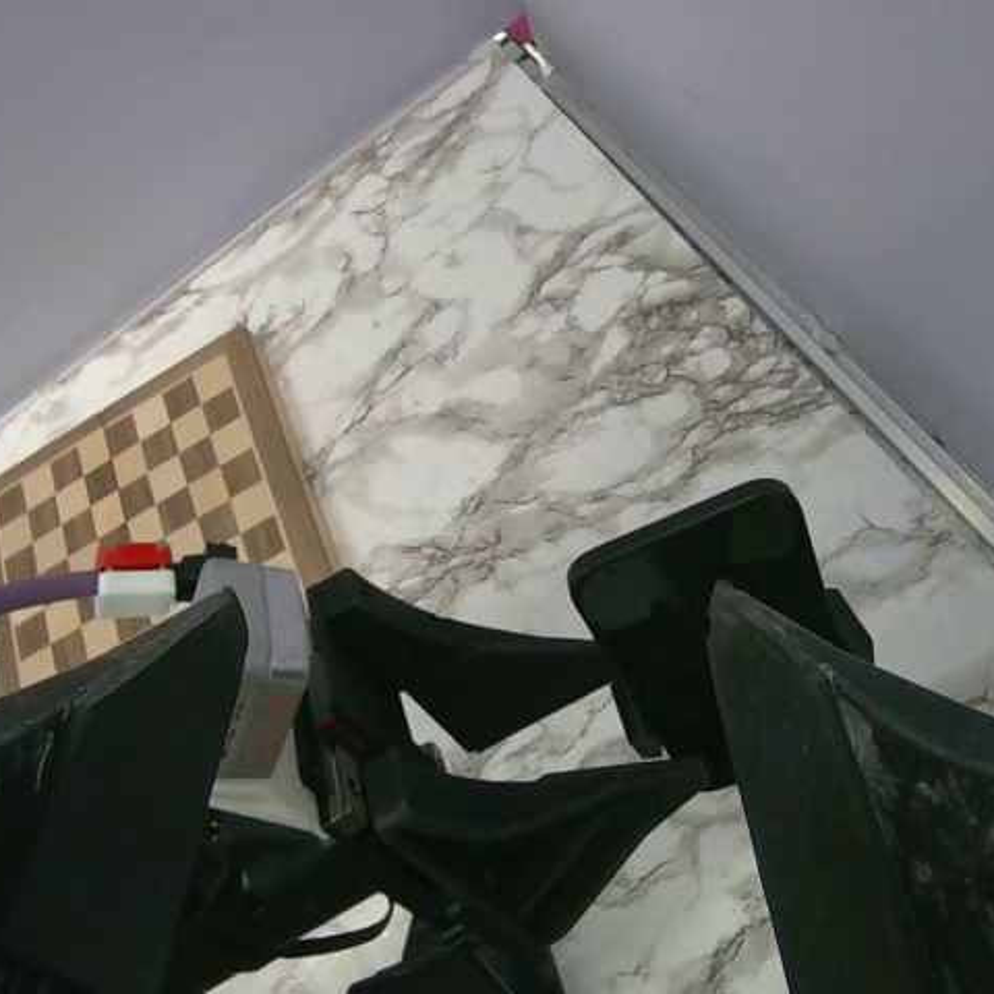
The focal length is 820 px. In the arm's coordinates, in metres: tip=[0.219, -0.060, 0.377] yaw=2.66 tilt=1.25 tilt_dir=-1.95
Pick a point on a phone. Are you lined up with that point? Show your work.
Phone: at (698, 570)
Going straight down, the gripper lands at: (691, 743)
Gap right in the picture ~ 0.034 m
Gap up in the picture ~ 0.030 m
Picture right, in the arm's axes = (cos(yaw), sin(yaw)) = (cos(2.66), sin(2.66)) = (-0.886, 0.463)
Picture up, in the arm's axes = (-sin(yaw), cos(yaw)) = (-0.463, -0.886)
Move = gap right * picture right + gap up * picture up = 0.034 * (-0.886, 0.463) + 0.030 * (-0.463, -0.886) = (-0.044, -0.011) m
New position = tip + move = (0.219, -0.060) + (-0.044, -0.011) = (0.175, -0.071) m
Length of the move = sqrt((-0.044)**2 + (-0.011)**2) = 0.045 m
Lined up (within 0.02 m)? 0.045 >= 0.02, so no
